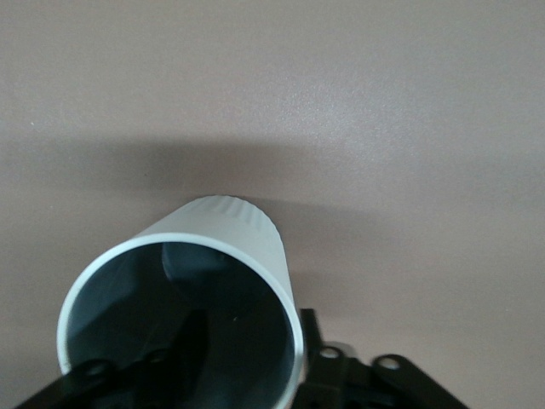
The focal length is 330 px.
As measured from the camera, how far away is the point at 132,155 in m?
0.189

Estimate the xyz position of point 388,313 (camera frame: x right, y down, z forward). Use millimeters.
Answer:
(73, 69, 209)

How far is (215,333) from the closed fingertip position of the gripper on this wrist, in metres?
0.030

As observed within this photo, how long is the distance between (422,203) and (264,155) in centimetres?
9.8

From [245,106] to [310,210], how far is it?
71 millimetres

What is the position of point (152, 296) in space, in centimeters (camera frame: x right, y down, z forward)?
(-6.5, 4.9, 17.6)

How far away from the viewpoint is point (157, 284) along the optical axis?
18.3cm

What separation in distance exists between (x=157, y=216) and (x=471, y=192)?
0.187m

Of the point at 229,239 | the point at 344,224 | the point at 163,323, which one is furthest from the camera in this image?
the point at 344,224

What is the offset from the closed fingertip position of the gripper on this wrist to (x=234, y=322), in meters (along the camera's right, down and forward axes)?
(-0.013, 0.009, 0.030)

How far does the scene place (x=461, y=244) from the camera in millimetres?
200

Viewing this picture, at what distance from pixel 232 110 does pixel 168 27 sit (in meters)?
0.055

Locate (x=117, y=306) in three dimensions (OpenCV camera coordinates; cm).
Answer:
(-6.9, 4.4, 14.5)

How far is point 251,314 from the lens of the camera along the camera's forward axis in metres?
0.199

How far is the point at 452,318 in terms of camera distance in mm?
210

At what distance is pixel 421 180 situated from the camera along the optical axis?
19.2 centimetres

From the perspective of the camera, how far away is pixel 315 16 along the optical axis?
175 millimetres

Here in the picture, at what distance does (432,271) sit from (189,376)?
153 millimetres

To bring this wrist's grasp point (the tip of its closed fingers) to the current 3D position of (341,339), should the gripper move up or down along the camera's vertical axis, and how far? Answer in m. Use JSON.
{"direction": "down", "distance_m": 0.027}

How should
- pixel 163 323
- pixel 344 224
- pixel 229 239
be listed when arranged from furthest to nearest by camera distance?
pixel 344 224
pixel 163 323
pixel 229 239

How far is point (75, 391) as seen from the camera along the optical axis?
0.097 metres

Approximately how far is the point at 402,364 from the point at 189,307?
13.3 cm

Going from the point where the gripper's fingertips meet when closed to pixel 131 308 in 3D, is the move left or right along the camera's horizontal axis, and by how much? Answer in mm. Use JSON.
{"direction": "left", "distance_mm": 57}

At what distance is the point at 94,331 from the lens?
0.125 metres

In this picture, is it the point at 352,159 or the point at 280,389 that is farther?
the point at 352,159

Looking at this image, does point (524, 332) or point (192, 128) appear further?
point (524, 332)
